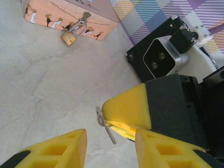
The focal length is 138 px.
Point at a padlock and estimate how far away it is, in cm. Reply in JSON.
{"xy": [69, 37], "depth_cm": 34.4}
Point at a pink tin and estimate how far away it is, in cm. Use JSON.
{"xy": [52, 10], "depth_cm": 30.0}
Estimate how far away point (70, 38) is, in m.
0.346
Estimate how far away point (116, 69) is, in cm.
45.5
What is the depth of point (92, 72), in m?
0.371
